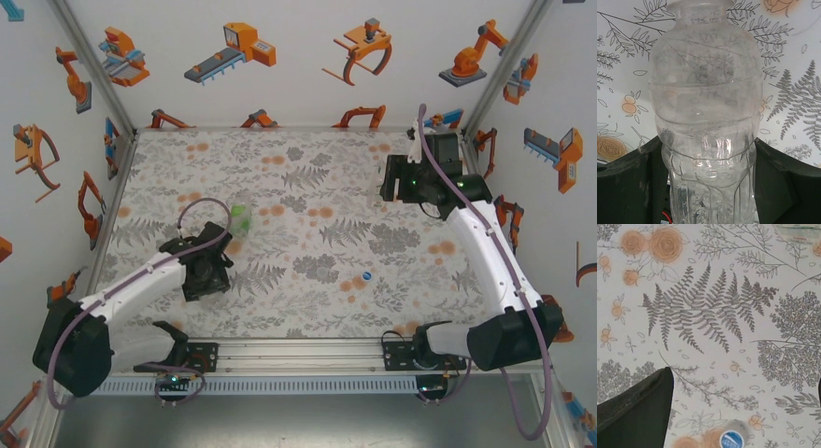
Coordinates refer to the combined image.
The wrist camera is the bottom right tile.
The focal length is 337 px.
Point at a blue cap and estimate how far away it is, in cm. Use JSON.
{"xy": [732, 440], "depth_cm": 37.3}
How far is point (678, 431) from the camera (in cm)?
39.9
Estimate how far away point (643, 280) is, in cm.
39.0
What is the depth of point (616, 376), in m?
0.408
